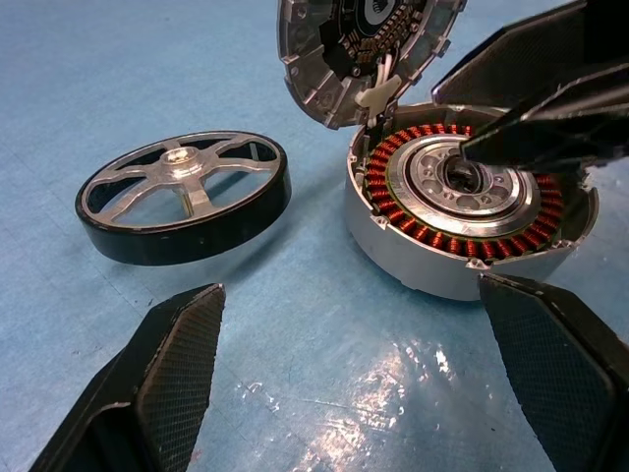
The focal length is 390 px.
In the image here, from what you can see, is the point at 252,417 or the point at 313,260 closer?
the point at 252,417

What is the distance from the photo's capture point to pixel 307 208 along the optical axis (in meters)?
0.176

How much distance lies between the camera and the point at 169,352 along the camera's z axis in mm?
70

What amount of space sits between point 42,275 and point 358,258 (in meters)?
0.125

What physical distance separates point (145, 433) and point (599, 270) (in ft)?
0.590

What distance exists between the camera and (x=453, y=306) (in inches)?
5.83

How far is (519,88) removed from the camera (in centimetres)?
14.1

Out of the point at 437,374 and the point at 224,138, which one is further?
the point at 224,138

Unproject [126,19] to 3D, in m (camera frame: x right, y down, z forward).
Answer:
(-0.148, -0.173, 0.300)

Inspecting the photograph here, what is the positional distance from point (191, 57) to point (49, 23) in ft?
0.400

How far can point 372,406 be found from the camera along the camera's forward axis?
125 millimetres

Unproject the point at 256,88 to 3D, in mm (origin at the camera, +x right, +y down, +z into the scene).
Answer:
(-38, -99, 253)

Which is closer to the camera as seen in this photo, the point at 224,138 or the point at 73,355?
the point at 73,355

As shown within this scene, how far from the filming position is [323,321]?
0.142 m

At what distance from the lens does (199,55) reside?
27.4cm

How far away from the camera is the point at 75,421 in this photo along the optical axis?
0.057 metres

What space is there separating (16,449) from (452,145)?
18.4cm

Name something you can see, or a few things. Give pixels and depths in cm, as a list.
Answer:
- spoked rotor [183,195]: 13.9 cm
- motor housing [471,220]: 14.0 cm
